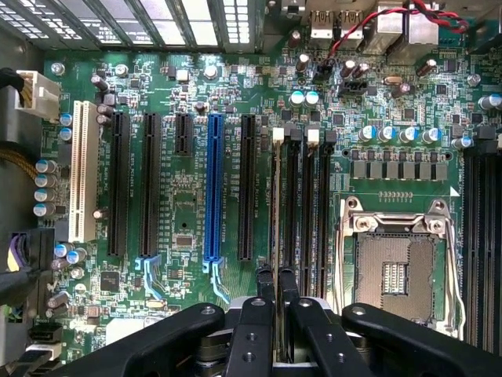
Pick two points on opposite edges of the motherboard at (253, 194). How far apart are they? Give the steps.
Actual size ~ 26.6 cm
Opposite edges: (44, 207), (462, 182)
Apparent size = sqrt((462 - 44)**2 + (207 - 182)**2) = 419 px
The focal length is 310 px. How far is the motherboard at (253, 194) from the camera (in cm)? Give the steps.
Distance = focal length * actual size / apparent size = 310 * 26.6 / 419 = 19.7 cm
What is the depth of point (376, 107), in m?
0.198
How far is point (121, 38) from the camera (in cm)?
18.6
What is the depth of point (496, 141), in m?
0.179
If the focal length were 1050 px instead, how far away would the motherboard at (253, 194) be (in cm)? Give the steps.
Distance = focal length * actual size / apparent size = 1050 * 26.6 / 419 = 66.7 cm
